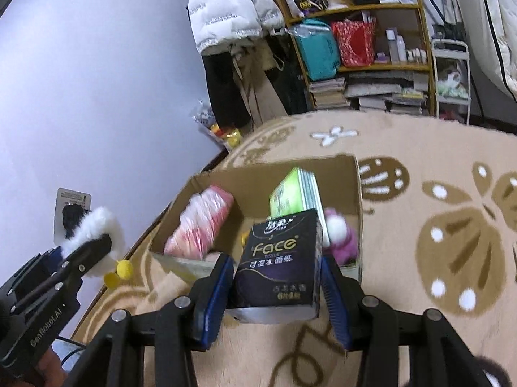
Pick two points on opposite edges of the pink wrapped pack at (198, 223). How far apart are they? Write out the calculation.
Physical size ≈ 5.8 cm
Opposite edges: (180, 214), (218, 234)
Size in the image = √((218 - 180)² + (234 - 214)²) = 43 px
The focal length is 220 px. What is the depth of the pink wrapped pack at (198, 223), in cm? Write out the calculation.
Depth = focal length × physical size / size in the image = 220 × 5.8 / 43 = 29.7 cm
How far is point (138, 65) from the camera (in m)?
0.864
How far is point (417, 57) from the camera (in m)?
0.777
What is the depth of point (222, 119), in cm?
116.1
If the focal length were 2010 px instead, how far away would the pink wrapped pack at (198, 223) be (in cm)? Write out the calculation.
Depth = focal length × physical size / size in the image = 2010 × 5.8 / 43 = 271.1 cm
